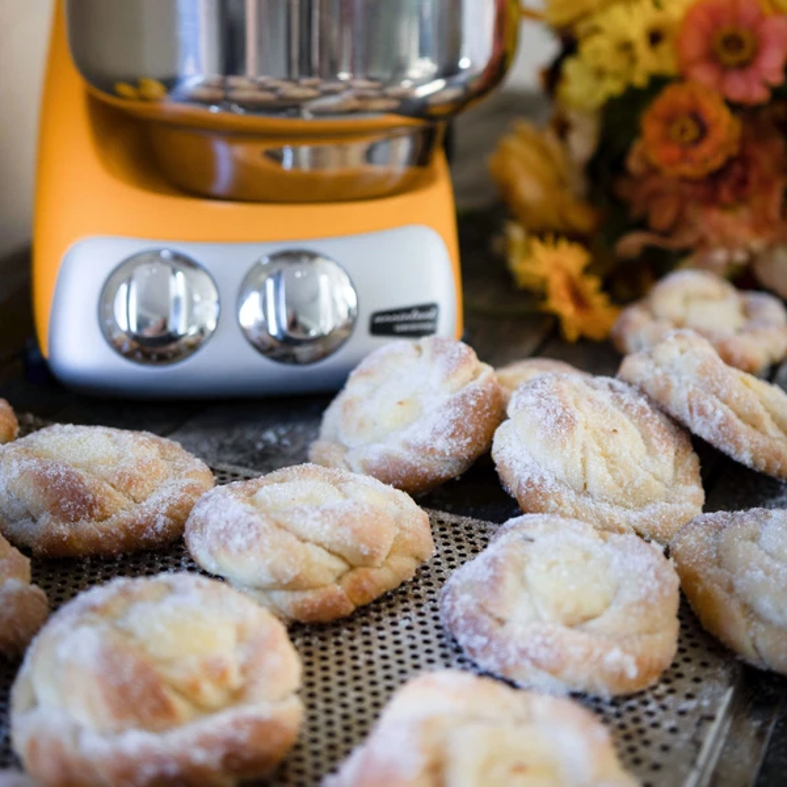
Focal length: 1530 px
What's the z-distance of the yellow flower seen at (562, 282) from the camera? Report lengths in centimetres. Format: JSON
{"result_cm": 90}
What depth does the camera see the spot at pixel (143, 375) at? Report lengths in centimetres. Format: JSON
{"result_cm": 76}
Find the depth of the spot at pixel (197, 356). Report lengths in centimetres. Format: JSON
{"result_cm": 75}
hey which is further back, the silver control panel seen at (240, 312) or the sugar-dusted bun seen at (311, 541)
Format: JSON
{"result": "silver control panel"}
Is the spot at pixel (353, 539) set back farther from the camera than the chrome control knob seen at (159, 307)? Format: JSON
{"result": false}
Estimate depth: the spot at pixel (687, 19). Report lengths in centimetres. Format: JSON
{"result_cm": 87}
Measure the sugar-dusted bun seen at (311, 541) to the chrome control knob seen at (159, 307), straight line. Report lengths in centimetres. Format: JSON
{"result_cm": 18}
